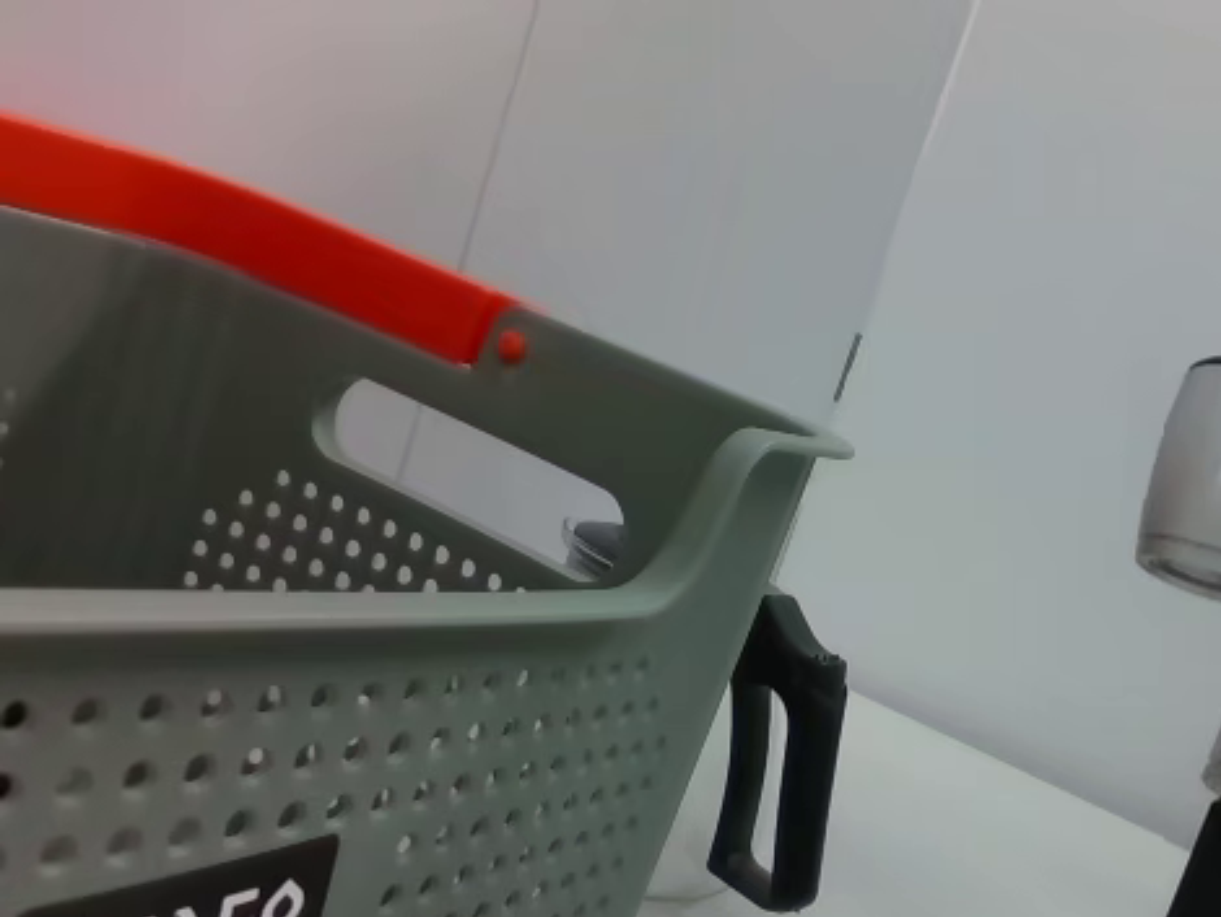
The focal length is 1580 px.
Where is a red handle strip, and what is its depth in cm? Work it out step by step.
Location: (237, 219)
Endpoints: (236, 269), (263, 193)
Apparent size = sqrt((263 - 236)**2 + (269 - 193)**2) = 81 px
Real size ~ 2.3 cm
Depth = focal length * real size / apparent size = 1580 * 2.3 / 81 = 44.9 cm
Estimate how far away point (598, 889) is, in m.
0.356
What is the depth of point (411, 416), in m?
0.629
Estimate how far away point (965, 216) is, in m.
0.951
